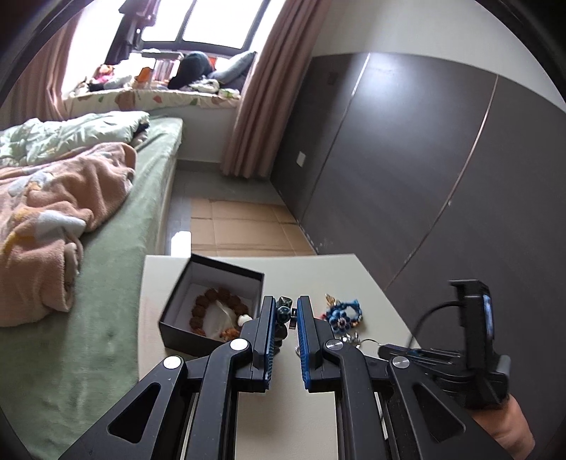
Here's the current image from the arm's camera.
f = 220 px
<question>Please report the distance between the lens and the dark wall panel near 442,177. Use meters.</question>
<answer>approximately 0.563 m</answer>
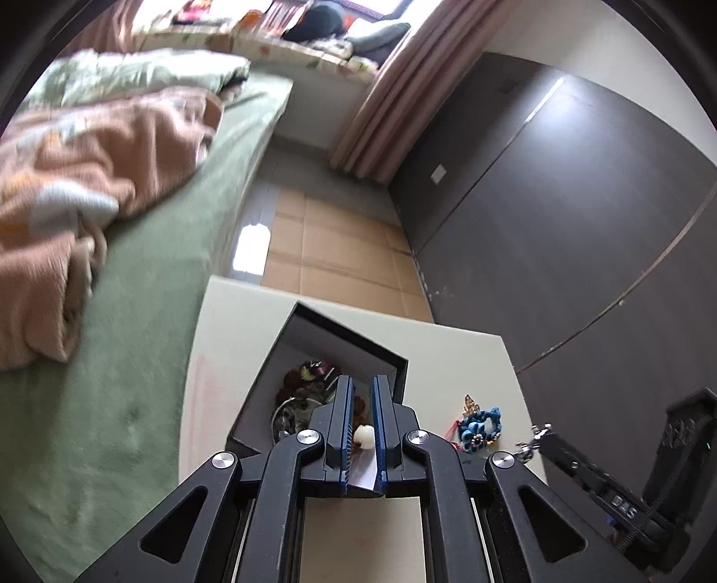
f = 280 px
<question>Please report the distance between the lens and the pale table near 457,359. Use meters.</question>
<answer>approximately 0.341 m</answer>
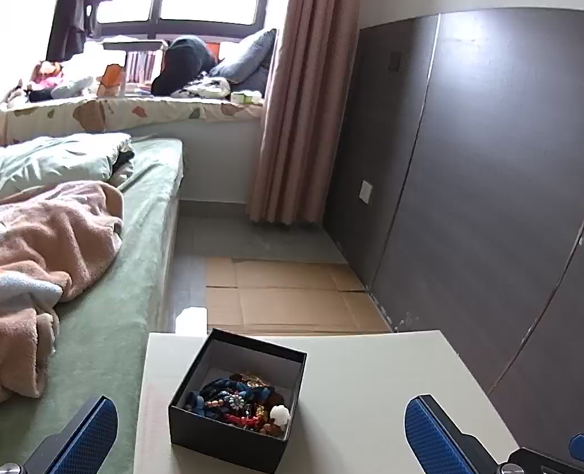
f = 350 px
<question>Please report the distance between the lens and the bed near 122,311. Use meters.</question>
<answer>approximately 0.418 m</answer>
